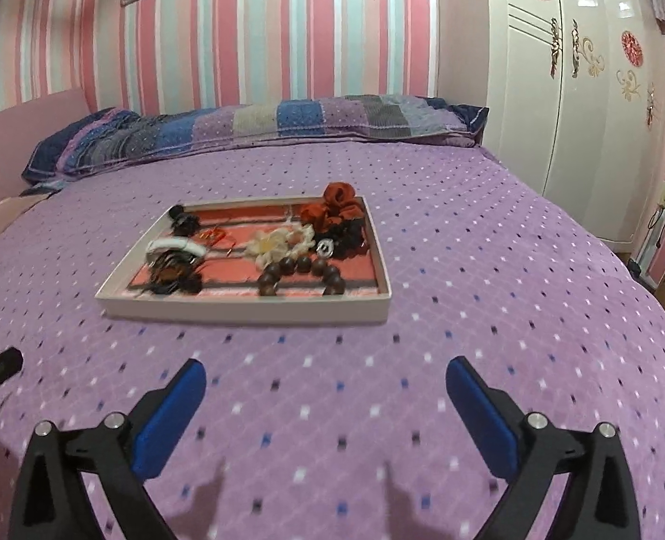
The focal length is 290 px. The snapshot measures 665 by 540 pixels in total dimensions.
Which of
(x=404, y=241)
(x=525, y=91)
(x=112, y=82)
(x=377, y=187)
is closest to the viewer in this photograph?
(x=404, y=241)

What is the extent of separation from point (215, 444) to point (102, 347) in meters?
0.181

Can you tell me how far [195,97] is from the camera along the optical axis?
1363 millimetres

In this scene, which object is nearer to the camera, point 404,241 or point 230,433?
point 230,433

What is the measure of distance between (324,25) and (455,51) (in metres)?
0.701

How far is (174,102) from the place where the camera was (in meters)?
1.362

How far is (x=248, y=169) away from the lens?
731 millimetres

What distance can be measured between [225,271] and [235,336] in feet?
0.368

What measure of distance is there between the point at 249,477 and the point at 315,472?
1.73 inches

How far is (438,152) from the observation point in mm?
888

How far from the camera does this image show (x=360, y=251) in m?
0.372

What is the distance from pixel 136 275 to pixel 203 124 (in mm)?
837

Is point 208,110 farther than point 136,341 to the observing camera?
Yes

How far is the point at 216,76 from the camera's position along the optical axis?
130.9 cm

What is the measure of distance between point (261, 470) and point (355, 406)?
0.085m

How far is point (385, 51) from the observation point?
1.264 m

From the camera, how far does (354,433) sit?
18.6cm

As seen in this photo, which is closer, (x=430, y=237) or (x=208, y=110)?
(x=430, y=237)

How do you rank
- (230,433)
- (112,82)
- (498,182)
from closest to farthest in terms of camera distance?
1. (230,433)
2. (498,182)
3. (112,82)

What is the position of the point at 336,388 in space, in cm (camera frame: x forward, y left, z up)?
(22.0, -0.3, -9.4)

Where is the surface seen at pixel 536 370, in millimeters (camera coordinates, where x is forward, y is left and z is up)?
(214, -192, -93)

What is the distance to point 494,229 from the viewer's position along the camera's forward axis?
0.434 meters

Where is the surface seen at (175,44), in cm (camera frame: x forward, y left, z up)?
(114.4, 90.4, 132.8)
